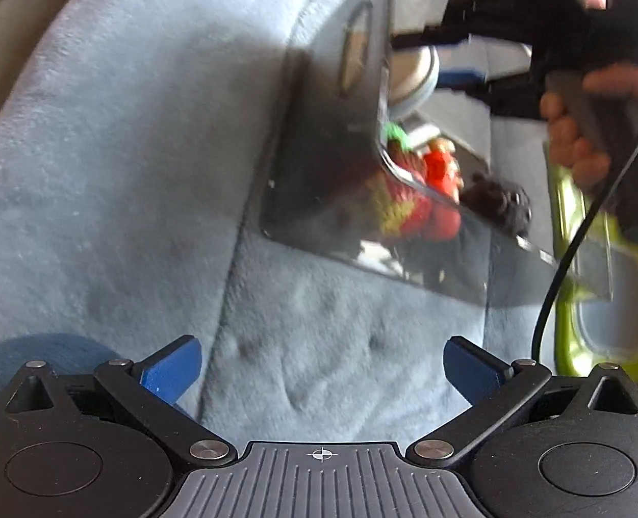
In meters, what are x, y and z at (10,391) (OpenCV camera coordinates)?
(-0.076, 0.033, 0.067)

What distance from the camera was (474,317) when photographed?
0.35 m

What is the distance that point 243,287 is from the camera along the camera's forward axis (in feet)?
0.79

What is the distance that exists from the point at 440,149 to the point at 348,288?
0.15 m

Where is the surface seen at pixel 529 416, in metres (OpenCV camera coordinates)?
(0.052, 0.039, 0.078)

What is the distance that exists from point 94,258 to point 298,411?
0.17m

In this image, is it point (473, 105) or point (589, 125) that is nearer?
point (589, 125)

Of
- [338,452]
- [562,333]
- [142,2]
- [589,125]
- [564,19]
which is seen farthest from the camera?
[562,333]

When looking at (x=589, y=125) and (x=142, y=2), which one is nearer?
(x=589, y=125)

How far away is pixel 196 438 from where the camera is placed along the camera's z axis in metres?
0.06

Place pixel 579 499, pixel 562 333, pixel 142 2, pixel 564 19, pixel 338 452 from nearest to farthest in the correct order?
1. pixel 579 499
2. pixel 338 452
3. pixel 564 19
4. pixel 142 2
5. pixel 562 333

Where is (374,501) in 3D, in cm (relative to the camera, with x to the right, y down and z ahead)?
(0.8, 3.7, 5.0)

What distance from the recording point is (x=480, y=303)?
0.35 m

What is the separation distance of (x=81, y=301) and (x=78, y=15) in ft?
0.70

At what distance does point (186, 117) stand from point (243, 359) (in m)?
0.17

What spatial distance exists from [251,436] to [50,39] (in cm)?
31.6

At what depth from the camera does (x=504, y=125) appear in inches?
17.14

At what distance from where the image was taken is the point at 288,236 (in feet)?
0.84

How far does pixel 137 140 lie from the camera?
21.7 cm

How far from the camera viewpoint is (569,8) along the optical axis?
0.14 m

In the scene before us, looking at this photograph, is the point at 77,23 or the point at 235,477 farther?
the point at 77,23

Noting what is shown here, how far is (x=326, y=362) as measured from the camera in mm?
264

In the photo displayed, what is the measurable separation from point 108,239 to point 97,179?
0.04 m
